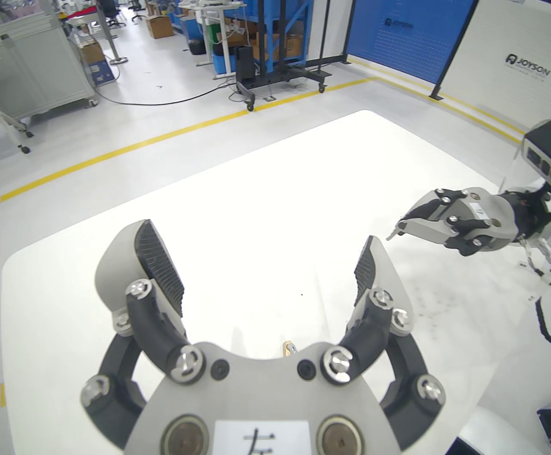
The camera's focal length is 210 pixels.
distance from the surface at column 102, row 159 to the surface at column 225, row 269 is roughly 1.94 m
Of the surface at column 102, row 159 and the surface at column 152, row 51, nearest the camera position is the surface at column 102, row 159.
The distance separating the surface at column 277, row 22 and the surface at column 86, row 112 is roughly 2.47 m.
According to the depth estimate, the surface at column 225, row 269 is 0.33 m from the camera.
